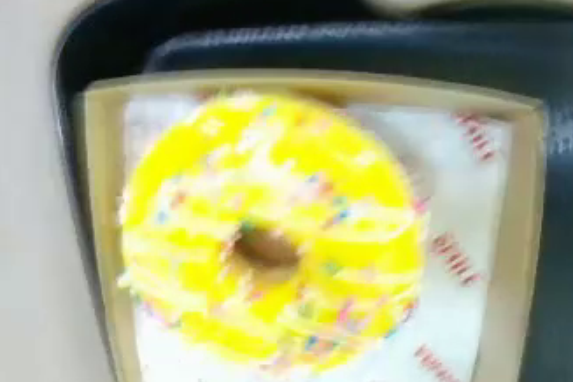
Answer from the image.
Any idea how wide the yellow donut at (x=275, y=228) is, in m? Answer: About 0.091 m across.
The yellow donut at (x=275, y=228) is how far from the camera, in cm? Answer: The depth is 17.9 cm.
